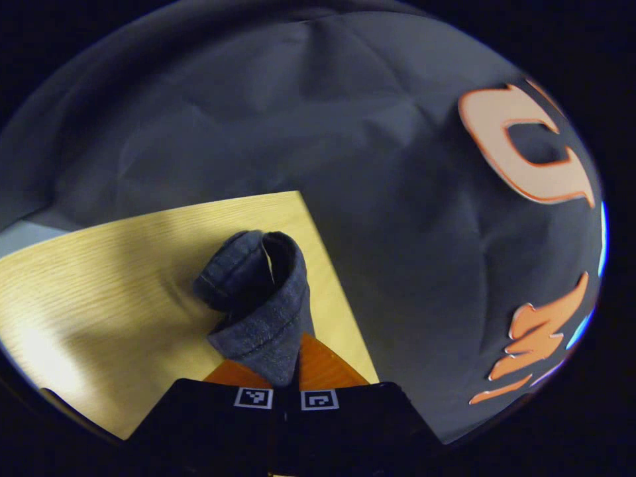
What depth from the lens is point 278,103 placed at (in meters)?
0.380

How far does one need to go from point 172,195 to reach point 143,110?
28.9 centimetres

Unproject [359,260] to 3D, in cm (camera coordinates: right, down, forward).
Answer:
(10.3, 6.1, 51.4)

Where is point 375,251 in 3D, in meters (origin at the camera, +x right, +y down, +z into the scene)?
(0.135, 0.033, 0.483)

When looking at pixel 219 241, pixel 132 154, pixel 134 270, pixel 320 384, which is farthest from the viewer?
pixel 132 154

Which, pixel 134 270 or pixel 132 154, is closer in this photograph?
pixel 134 270

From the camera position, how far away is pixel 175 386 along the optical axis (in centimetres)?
5.3

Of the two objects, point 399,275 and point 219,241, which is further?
point 399,275

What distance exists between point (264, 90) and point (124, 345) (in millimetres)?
541

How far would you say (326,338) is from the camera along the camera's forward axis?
416 mm

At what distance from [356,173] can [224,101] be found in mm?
354

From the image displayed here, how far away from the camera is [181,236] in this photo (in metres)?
0.207

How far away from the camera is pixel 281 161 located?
48.3 cm

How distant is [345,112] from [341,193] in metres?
0.214

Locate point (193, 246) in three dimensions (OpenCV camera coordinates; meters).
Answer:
(-0.145, 0.011, 0.218)

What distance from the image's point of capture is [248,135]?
42.6cm

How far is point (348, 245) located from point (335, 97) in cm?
39.4

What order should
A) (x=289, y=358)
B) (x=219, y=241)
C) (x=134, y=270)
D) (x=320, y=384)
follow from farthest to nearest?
1. (x=219, y=241)
2. (x=134, y=270)
3. (x=289, y=358)
4. (x=320, y=384)

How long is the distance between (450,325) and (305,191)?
0.532 metres

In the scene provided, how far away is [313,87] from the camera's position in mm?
343

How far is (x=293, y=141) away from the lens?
45.2 cm

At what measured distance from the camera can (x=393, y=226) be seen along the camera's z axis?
1.436ft

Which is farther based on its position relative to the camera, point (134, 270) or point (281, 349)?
point (134, 270)
